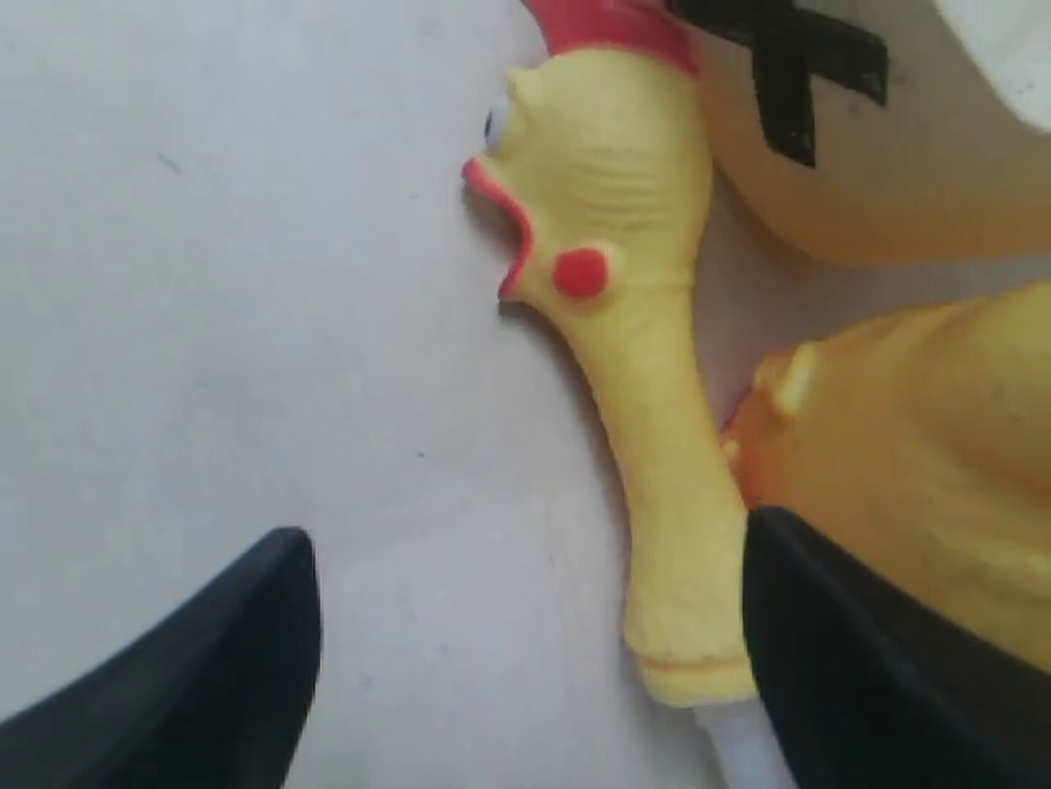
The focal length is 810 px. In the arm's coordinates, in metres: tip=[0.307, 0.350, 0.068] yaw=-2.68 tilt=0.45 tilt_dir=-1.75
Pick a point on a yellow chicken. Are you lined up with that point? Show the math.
Yellow chicken: pixel (596, 160)
Where the gripper would land: (433, 496)
Offset right in the picture ≈ 0.029 m
Offset up in the picture ≈ 0.078 m
Picture right, in the arm's axes = (cos(yaw), sin(yaw)) = (cos(-2.68), sin(-2.68)) = (-0.895, -0.445)
Picture up, in the arm's axes = (-sin(yaw), cos(yaw)) = (0.445, -0.895)
Move = offset right × picture right + offset up × picture up = 0.029 × (-0.895, -0.445) + 0.078 × (0.445, -0.895) = (0.009, -0.083) m
New position = tip + move = (0.307, 0.350) + (0.009, -0.083) = (0.316, 0.267) m
Distance to move = √(0.009² + (-0.083)²) = 0.083 m
Lined up (within 0.02 m)? 0.083 ≥ 0.02, so no
